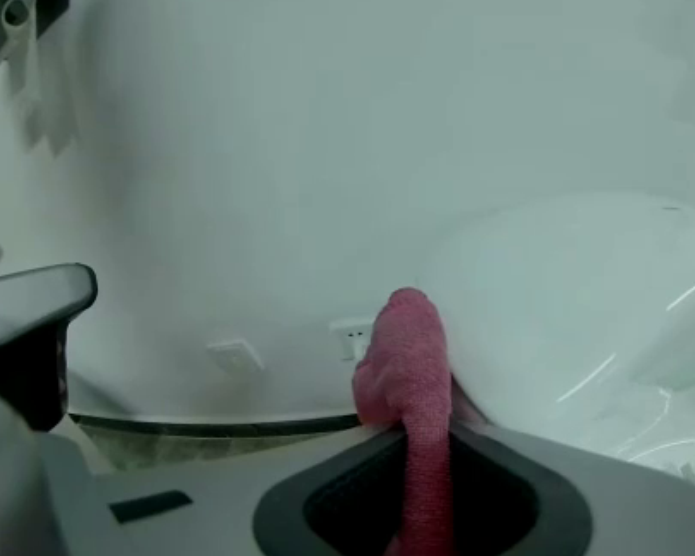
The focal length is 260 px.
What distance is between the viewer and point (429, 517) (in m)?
0.072

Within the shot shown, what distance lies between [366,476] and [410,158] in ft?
1.028

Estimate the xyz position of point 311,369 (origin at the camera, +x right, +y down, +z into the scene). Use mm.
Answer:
(-78, 184, 525)

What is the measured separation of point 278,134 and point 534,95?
31.0 centimetres

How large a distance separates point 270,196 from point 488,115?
0.943 feet

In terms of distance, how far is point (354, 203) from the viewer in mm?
334

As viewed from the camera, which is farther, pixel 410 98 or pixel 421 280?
pixel 421 280

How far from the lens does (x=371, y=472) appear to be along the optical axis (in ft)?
0.232

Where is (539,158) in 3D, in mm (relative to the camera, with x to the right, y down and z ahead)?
(243, -167, 264)

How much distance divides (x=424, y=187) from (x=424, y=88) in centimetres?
11.9

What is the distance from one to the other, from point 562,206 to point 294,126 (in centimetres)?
38.3

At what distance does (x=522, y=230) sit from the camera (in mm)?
324

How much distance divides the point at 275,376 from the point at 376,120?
505 mm

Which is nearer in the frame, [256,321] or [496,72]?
[496,72]

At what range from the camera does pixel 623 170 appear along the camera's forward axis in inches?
9.37

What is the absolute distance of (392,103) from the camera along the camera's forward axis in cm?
26.3

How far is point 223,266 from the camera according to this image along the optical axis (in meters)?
0.405

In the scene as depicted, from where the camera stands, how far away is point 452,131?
268 mm

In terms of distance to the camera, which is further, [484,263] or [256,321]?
[256,321]

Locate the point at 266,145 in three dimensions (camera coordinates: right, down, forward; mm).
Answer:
(-102, -157, 303)

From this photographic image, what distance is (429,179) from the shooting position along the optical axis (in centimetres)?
30.5
